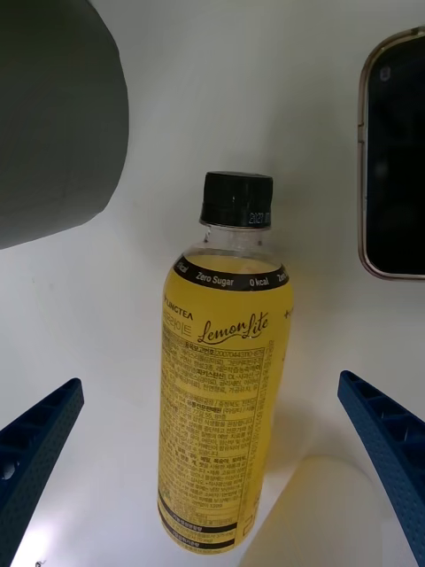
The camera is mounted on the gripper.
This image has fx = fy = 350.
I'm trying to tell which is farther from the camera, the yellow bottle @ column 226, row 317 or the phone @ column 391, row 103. The yellow bottle
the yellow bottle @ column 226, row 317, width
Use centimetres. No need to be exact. About 6 cm
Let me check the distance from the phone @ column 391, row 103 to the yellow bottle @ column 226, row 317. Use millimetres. About 94 mm
